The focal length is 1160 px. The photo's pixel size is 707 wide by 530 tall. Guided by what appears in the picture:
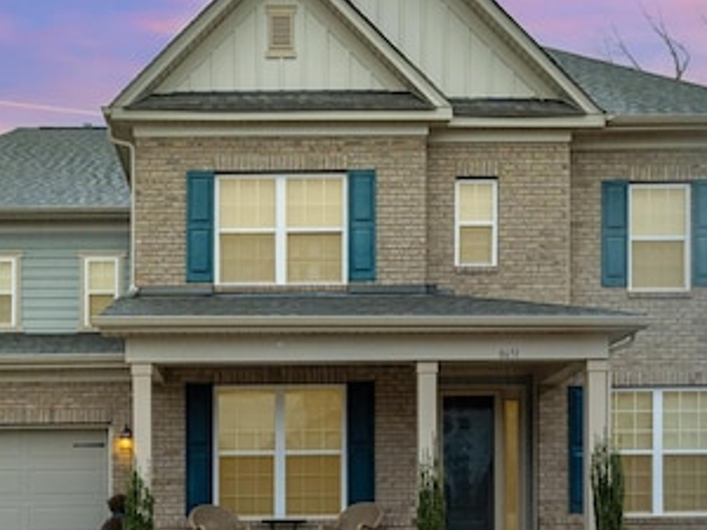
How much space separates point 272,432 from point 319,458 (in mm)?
741

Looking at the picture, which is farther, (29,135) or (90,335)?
(29,135)

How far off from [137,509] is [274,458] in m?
2.79

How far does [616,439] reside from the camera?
16826mm

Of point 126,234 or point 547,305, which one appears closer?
point 547,305

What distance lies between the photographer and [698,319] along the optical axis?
17.2 m

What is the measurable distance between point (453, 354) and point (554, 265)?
2933mm

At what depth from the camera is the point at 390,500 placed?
1574cm

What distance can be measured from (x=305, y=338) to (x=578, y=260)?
4.92 m

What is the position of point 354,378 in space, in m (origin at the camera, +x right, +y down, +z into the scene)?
(0.01, 1.55, 15.84)

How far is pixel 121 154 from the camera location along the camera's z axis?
1772 cm

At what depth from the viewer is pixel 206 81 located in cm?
1665

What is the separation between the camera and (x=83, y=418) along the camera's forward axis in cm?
1635

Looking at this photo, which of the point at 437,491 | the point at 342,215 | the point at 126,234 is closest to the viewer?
the point at 437,491

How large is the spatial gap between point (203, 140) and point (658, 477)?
8051 mm

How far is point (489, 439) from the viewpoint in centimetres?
1684

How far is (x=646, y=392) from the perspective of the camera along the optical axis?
55.7 feet

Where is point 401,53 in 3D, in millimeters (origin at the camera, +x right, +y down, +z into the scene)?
(676, -3039, 16992)

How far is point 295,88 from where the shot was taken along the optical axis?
1671 centimetres

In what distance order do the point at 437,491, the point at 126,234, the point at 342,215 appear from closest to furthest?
the point at 437,491, the point at 342,215, the point at 126,234

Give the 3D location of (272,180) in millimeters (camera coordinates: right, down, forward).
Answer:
(-1152, -1191, 16352)

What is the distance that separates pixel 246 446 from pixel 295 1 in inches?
251

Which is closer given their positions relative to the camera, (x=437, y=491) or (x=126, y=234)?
(x=437, y=491)
